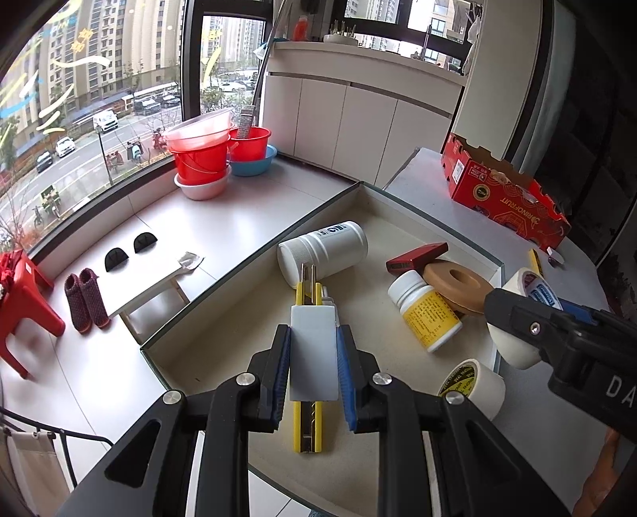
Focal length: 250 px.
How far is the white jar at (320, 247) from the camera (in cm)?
19.7
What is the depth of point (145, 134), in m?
0.943
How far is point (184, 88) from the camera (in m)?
0.923
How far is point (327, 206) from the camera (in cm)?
24.0
